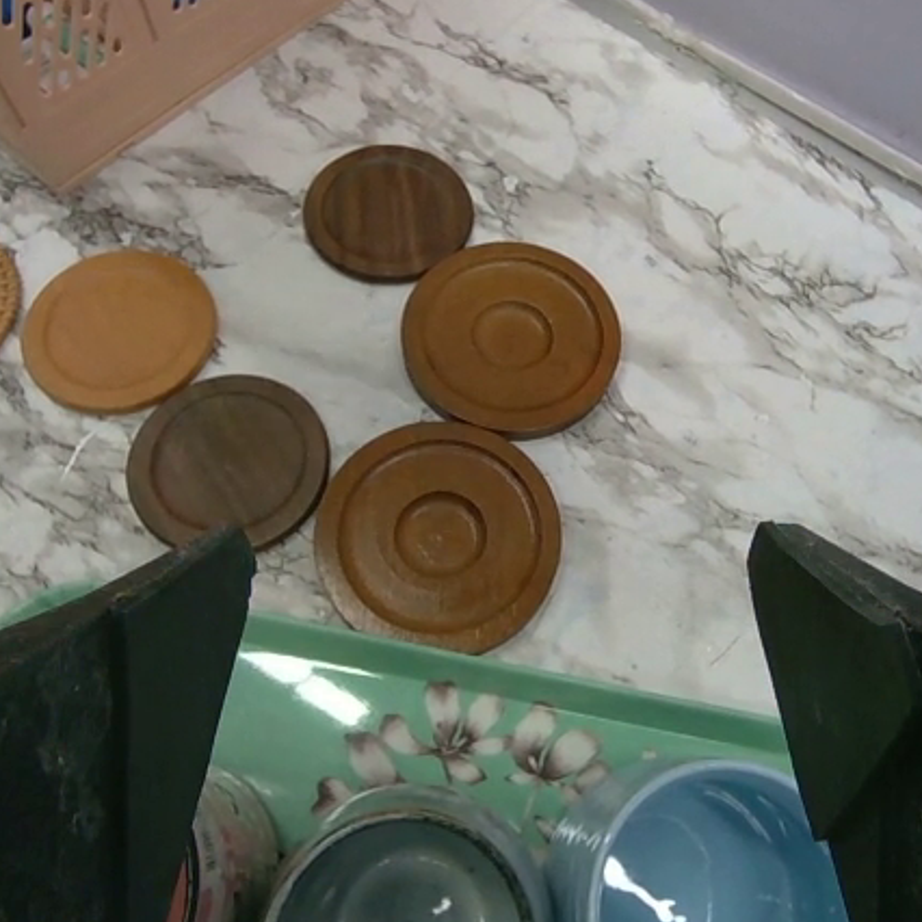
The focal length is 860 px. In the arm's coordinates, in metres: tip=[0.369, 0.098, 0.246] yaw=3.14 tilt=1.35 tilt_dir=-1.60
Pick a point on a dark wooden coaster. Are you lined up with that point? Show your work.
Dark wooden coaster: pixel (436, 533)
Spot straight below the gripper: (462, 725)
Error right in the image ~ -0.014 m
Error up in the image ~ 0.082 m
Image right, in the arm's axes = (cos(yaw), sin(yaw)) = (cos(3.14), sin(3.14)) = (-1.000, 0.002)
Image up, in the arm's axes = (-sin(yaw), cos(yaw)) = (-0.002, -1.000)
Move = error right * image right + error up * image up = -0.014 * (-1.000, 0.002) + 0.082 * (-0.002, -1.000) = (0.014, -0.082) m
New position = tip + move = (0.369, 0.098) + (0.014, -0.082) = (0.383, 0.016) m
Length of the move = sqrt(0.014**2 + (-0.082)**2) = 0.083 m
Lined up (within 0.02 m)? 0.083 >= 0.02, so no
